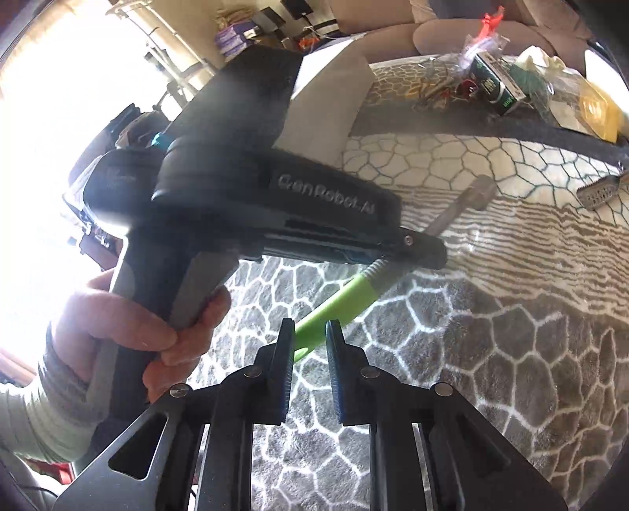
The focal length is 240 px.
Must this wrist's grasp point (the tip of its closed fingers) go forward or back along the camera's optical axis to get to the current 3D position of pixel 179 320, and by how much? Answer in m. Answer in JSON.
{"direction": "back", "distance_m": 0.035}

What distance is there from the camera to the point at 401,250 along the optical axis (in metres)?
0.12

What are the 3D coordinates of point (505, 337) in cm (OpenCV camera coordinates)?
(11.2, 4.4, 9.9)

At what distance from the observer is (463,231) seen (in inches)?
5.82

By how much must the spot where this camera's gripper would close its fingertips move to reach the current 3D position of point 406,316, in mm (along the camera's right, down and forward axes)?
(60, -2, 12)

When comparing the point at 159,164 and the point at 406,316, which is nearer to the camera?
the point at 159,164

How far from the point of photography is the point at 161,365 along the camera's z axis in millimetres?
91

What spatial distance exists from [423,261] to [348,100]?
29.8 centimetres

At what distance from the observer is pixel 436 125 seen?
0.721ft

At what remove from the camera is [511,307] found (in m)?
0.10

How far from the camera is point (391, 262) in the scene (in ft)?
0.44

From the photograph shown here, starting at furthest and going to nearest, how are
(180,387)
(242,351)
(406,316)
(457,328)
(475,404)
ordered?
(242,351), (406,316), (457,328), (475,404), (180,387)

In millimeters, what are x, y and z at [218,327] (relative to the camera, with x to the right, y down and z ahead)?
(-90, 66, 222)

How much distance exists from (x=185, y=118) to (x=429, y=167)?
0.20 meters

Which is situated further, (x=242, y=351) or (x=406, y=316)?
(x=242, y=351)

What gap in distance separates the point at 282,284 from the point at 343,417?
15.0 centimetres

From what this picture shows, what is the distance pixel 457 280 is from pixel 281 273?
14.5 centimetres

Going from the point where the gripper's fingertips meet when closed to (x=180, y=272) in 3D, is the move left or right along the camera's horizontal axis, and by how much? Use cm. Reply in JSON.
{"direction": "left", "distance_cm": 5.5}

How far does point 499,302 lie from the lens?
0.11 metres

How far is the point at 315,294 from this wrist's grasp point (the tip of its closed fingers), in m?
0.06

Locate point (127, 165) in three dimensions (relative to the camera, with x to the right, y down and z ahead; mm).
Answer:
(-76, -40, 74)

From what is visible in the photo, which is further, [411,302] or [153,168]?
[411,302]

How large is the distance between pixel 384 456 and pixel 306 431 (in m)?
0.11

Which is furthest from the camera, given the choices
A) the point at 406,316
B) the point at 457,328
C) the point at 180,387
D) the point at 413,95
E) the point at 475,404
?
the point at 413,95

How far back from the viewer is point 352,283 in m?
0.14

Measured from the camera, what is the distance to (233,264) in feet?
0.35

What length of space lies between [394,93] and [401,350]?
1.245 feet
